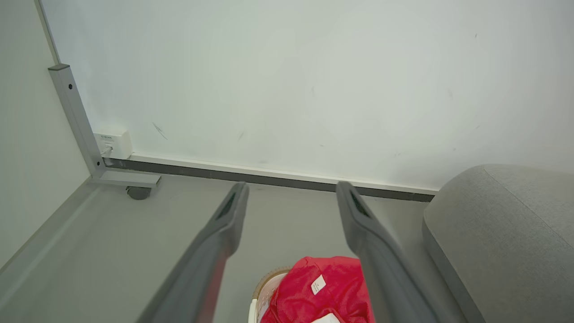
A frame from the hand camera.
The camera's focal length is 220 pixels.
Q1. Compared with point x=399, y=176, is point x=72, y=143 closer to the camera?
A1. Yep.

Q2. Point x=170, y=124 is less than 10 in from camera, true?
A2. Nope.

Q3. How far from the camera would you say point x=340, y=236 is? [inches] Just the number.
A3. 28.1

Q4. Give me the range from the camera to point x=297, y=241. [inches] Just the number.
A4. 26.5

Q5. What distance is point x=145, y=22 from the camera at? [inches] Just the number.
A5. 21.4

